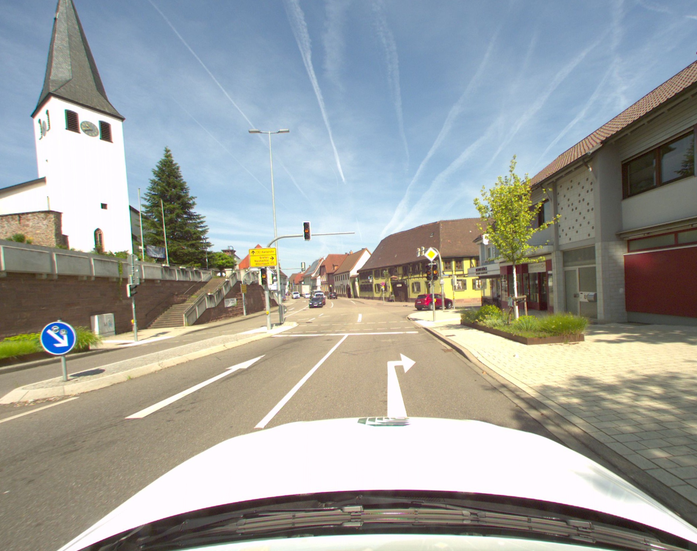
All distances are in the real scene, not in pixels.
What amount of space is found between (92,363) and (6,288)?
7.75m

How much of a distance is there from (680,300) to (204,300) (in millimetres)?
29299

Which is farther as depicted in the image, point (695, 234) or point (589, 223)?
point (589, 223)

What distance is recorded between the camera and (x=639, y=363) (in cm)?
521

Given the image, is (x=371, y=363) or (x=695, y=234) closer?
(x=371, y=363)

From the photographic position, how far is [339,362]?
7484mm

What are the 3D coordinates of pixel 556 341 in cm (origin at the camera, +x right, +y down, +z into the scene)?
(547, 170, 773)

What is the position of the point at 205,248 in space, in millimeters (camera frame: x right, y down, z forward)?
(-16647, -3048, 39936)

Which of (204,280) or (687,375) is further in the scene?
(204,280)

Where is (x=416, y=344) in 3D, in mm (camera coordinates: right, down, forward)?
(2178, 2172, 9801)

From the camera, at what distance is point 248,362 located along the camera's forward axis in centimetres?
836

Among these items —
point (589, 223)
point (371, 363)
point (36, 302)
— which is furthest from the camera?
point (36, 302)

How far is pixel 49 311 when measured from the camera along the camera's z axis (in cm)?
1665

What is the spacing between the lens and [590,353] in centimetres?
617

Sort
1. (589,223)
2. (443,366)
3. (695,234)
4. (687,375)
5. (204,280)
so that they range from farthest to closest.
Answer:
(204,280), (589,223), (695,234), (443,366), (687,375)

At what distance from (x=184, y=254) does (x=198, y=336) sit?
23956 millimetres

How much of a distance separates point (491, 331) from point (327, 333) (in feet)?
24.4

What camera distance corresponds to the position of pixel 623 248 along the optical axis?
10.4 meters

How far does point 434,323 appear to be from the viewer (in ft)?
54.2

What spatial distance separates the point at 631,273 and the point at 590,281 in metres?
1.24

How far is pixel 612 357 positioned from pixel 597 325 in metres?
4.85

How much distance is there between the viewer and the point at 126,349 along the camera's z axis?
15.2m

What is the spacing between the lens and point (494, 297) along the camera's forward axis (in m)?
24.4
